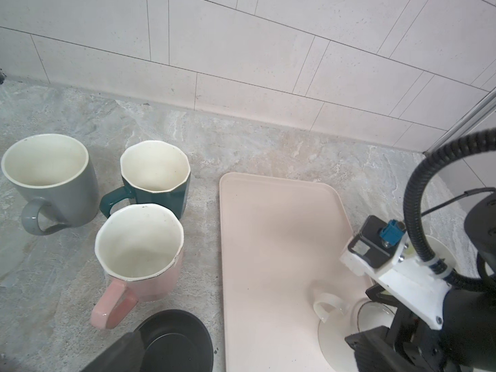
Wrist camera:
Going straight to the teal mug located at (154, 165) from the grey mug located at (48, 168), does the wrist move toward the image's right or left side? right
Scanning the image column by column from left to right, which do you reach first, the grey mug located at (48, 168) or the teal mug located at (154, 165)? the grey mug
